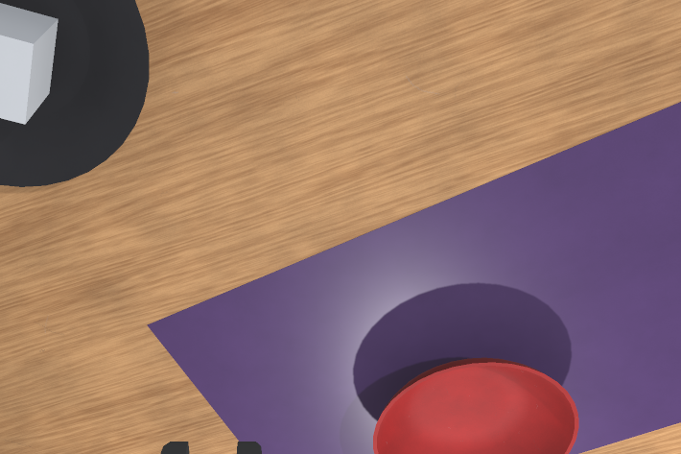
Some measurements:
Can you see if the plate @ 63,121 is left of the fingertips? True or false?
True.
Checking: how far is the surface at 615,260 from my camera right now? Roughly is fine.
Roughly 47 cm.
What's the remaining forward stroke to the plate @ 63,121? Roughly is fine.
Roughly 31 cm.
